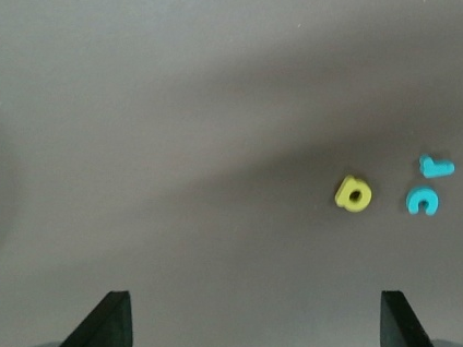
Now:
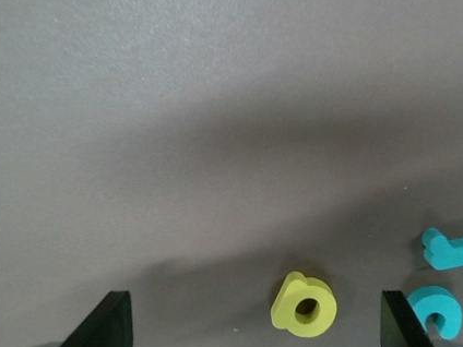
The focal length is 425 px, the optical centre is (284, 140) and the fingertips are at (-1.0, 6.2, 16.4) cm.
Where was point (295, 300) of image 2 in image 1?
[349, 191]
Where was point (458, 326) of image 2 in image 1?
[435, 207]
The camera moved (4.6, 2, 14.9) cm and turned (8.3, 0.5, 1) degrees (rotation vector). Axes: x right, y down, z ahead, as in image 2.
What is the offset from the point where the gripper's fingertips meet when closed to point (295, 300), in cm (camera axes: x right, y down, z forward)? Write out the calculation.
In image 1: (349, 191)
Lens distortion: small
Without the rotation = (349, 191) rotated by (-8.3, -0.5, -1) degrees = (348, 254)
Disparity in x = 348 - 295 = 53 px
Pixels from centre = 348 - 284 = 64 px
Depth = (focal length * move right - pixels from centre * move ahead) / disparity = (425 * 4.6 - 64 * 14.9) / 53 = (1955 - 953.6) / 53 = 1001.4 / 53 = 18.9 cm
Right of the camera = (x - centre x) * depth / focal length = (295 - 284) * 18.9 / 425 = 0.5 cm
Down from the camera = (y - centre y) * depth / focal length = (300 - 140) * 18.9 / 425 = 7.1 cm
Offset = (right, down, depth) - fingertips = (0.5, 7.1, 18.9) - (-1.0, 6.2, 16.4) = (1.5, 0.9, 2.5) cm
If I closed now, would that point be between the fingertips? no
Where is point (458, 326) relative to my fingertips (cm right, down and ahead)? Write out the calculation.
In image 1: (435, 207)
Lens distortion: small
Without the rotation = (435, 207) rotated by (-8.3, -0.5, -1) degrees = (438, 269)
Disparity in y = 269 - 326 = -57 px
Pixels from centre = 269 - 140 = 129 px
Depth = (focal length * move down - pixels from centre * move ahead) / disparity = (425 * 2 - 129 * 14.9) / (-57) = (850 - 1922.1) / (-57) = -1072.1 / (-57) = 18.8 cm
Right of the camera ~ 7.8 cm
Down from the camera ~ 8.4 cm
Offset = (right, down, depth) - fingertips = (7.8, 8.4, 18.8) - (-1.0, 6.2, 16.4) = (8.8, 2.2, 2.4) cm
If I closed now, would that point be between the fingertips? no
